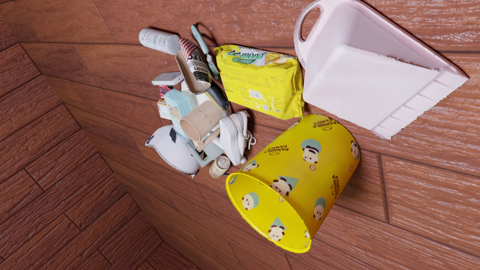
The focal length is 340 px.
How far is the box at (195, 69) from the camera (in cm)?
92.0
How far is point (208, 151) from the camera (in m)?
1.161
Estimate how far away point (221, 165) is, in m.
1.299
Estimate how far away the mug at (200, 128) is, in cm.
103.4
